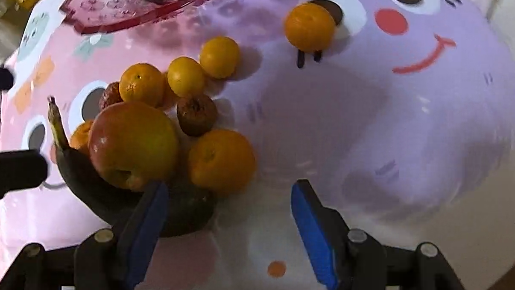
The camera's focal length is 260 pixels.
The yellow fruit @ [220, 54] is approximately 3.2 cm in width.
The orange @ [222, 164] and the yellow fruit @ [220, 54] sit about 8.7 cm from each other.
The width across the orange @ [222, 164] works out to 4.5 cm.
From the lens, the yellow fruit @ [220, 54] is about 19.9 cm away.
